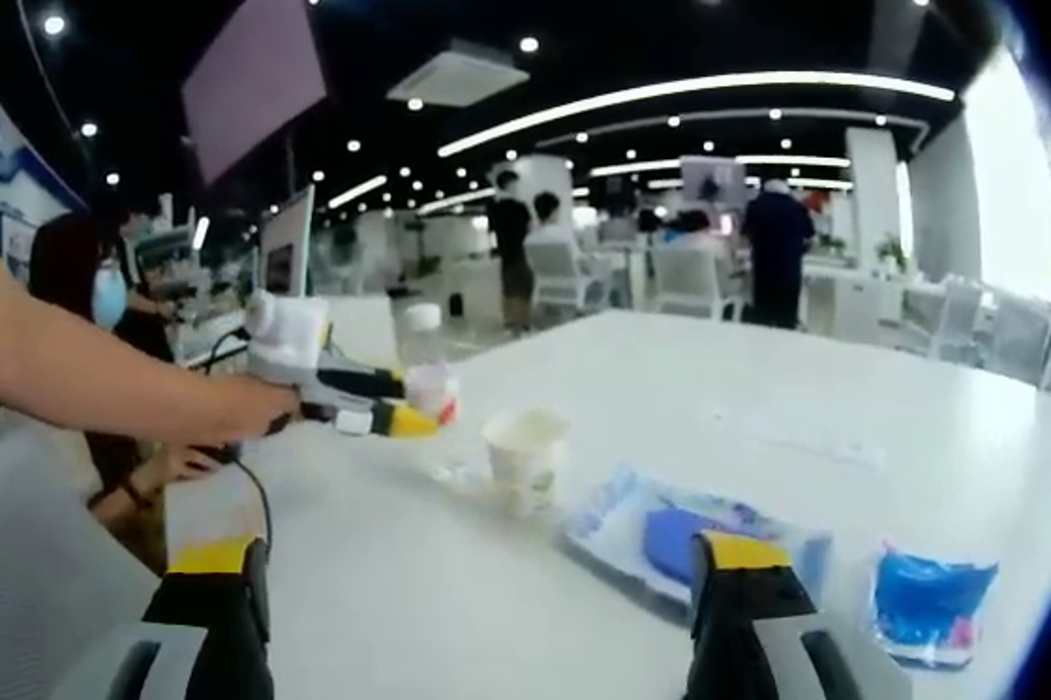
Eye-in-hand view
### Do you know how wide the white paper cup is? Round it.
6 cm

### The white paper cup — real length? Round it.
9 cm

### Please report the distance between the lens and the white paper cup. Round it.
29 cm

